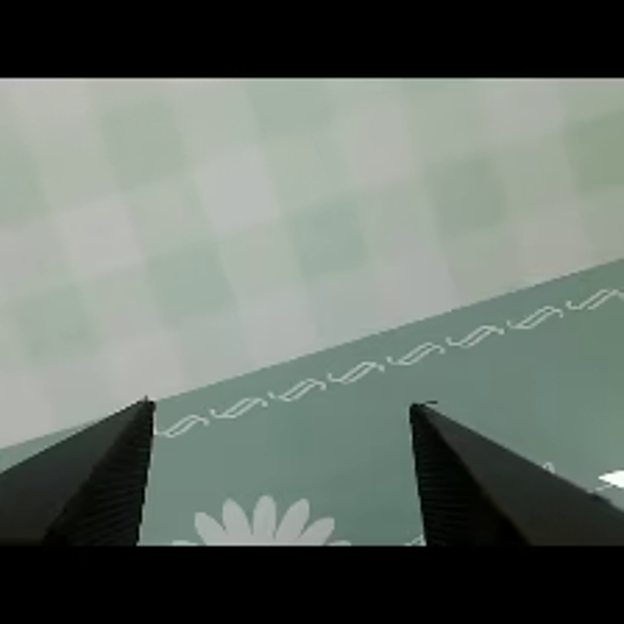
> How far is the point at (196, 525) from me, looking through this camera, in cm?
Looks like 39.0cm.
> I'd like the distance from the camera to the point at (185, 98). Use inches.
13.4in.
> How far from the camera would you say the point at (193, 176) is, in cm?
It's 34.8cm away.
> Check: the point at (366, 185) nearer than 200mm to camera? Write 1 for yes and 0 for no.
0
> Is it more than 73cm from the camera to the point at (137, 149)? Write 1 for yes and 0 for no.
0
